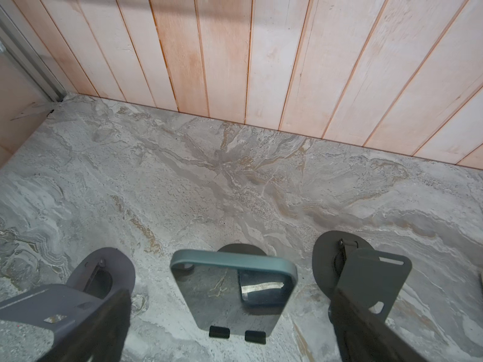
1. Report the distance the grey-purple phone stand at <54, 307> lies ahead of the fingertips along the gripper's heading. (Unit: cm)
About 5.7 cm along the axis.
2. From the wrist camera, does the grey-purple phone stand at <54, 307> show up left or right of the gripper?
Left, I think.
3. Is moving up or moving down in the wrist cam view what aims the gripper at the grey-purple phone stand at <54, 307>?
Move the hand down.
